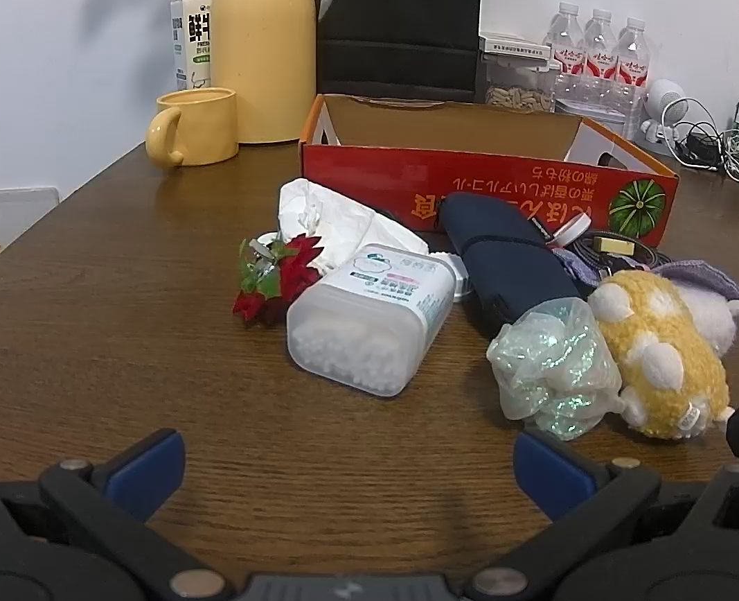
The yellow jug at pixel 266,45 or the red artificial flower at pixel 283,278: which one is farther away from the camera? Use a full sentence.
Between the yellow jug at pixel 266,45 and the red artificial flower at pixel 283,278, the greater distance from the camera belongs to the yellow jug.
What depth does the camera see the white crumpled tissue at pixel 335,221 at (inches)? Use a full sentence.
From the viewpoint of this photo, the white crumpled tissue at pixel 335,221 is 14.2in away.
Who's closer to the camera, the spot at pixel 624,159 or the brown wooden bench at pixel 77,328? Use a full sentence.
From the camera's viewpoint, the closer of the spot at pixel 624,159 and the brown wooden bench at pixel 77,328 is the brown wooden bench at pixel 77,328.
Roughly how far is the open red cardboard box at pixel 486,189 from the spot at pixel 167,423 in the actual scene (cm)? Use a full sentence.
The real-world distance between the open red cardboard box at pixel 486,189 and the spot at pixel 167,423 is approximately 29.4cm.
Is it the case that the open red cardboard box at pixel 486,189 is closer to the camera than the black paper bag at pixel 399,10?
yep
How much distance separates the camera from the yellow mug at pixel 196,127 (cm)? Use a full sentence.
The yellow mug at pixel 196,127 sits 53.6cm from the camera.
